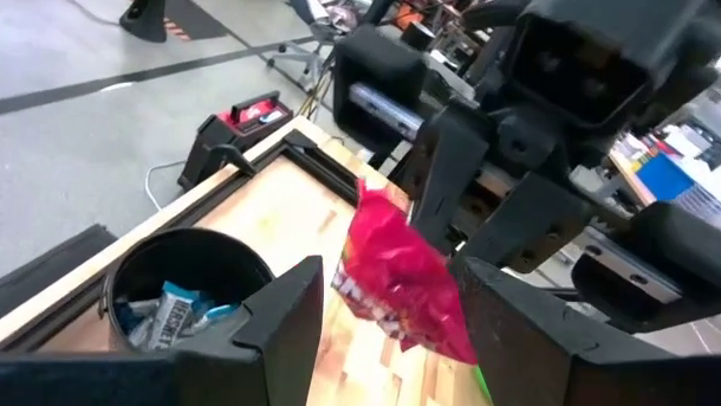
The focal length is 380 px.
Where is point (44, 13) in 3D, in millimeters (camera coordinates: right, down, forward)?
(-1606, -960, 1921)

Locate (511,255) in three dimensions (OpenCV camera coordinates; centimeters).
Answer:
(6.0, 2.1, 15.4)

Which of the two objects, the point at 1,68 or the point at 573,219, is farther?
the point at 1,68

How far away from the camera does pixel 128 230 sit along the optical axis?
1.360m

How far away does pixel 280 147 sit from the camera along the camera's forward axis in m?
0.734

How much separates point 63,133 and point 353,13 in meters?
1.991

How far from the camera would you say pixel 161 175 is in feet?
5.351

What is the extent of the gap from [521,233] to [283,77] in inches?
119.91

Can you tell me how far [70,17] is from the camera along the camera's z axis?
2.013 metres

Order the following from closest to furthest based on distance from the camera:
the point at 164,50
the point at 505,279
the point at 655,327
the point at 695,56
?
the point at 505,279
the point at 695,56
the point at 655,327
the point at 164,50

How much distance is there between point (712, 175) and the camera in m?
2.395

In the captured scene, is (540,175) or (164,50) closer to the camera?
(540,175)

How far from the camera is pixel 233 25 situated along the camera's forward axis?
308.2 cm

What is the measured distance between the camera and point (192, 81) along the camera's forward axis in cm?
224.2

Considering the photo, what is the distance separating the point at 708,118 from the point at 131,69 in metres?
4.090

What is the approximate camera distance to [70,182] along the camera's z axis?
1370 mm

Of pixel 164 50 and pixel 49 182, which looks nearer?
pixel 49 182

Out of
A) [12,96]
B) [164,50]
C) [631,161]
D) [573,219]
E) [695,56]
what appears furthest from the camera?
[631,161]

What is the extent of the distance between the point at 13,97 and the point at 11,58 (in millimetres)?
271

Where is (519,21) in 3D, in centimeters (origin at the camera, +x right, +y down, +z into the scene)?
(5.7, -6.4, 13.6)

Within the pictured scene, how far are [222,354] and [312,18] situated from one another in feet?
10.152

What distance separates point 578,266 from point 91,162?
68.65 inches

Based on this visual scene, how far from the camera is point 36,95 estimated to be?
5.087ft
